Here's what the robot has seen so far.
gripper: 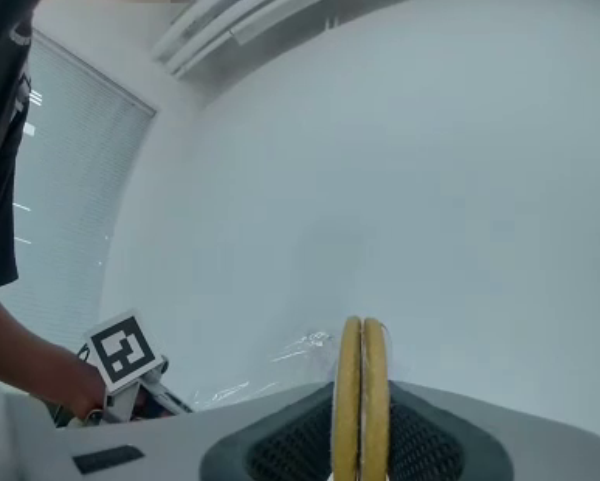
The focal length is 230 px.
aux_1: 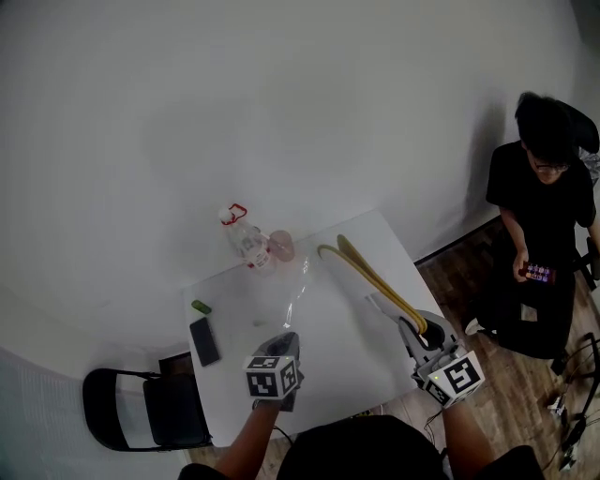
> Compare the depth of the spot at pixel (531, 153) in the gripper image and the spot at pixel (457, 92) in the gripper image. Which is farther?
The spot at pixel (457, 92) in the gripper image.
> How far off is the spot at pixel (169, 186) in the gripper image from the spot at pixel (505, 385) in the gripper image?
183.3 cm.
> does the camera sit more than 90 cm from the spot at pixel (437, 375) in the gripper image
No.
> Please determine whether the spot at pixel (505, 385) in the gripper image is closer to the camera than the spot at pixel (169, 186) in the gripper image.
Yes.
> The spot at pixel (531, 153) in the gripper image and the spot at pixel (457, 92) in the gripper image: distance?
31.8 cm.
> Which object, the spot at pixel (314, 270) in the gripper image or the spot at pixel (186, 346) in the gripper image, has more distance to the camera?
The spot at pixel (186, 346) in the gripper image.
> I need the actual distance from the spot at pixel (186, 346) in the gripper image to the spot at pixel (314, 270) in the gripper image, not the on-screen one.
61.0 cm.
